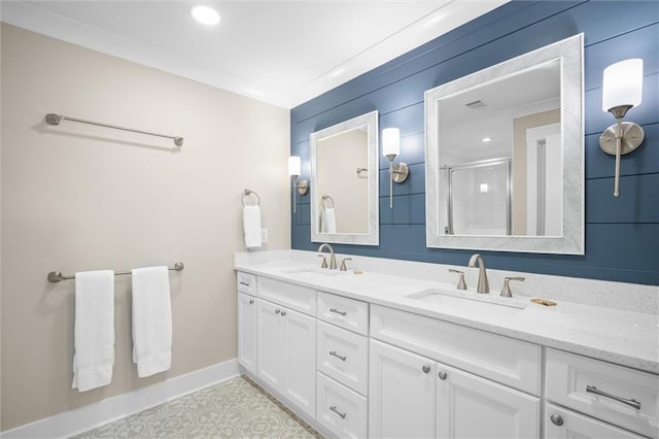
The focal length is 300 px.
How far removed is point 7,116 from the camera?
1.68m

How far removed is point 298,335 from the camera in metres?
1.92

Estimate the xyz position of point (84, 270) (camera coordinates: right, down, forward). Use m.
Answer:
(-1.54, 0.32, 1.90)

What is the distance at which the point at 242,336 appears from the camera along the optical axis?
251cm

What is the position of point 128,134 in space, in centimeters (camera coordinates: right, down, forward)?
(-138, -58, 208)

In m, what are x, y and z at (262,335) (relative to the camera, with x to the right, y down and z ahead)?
(-0.50, 0.86, 2.25)

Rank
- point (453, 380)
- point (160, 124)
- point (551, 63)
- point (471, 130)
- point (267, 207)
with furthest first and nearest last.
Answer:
point (267, 207)
point (160, 124)
point (471, 130)
point (551, 63)
point (453, 380)

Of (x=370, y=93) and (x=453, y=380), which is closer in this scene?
(x=453, y=380)

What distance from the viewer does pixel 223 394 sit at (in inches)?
89.8

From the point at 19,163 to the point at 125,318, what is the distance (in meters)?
1.11

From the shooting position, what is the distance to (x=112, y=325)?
1902 millimetres

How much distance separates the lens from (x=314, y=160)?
2770 millimetres

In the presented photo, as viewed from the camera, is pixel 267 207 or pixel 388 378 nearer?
pixel 388 378

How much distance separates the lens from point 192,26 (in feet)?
6.18

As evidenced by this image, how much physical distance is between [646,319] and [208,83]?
293 centimetres

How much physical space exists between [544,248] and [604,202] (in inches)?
11.8

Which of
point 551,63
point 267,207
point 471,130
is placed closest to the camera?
point 551,63

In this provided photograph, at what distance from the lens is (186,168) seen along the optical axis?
92.1 inches

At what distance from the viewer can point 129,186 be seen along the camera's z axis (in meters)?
2.07

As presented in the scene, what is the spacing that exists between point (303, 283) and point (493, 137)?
136cm

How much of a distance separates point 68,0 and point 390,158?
6.71 feet

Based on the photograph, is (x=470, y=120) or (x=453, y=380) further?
(x=470, y=120)

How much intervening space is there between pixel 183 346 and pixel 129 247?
852 mm
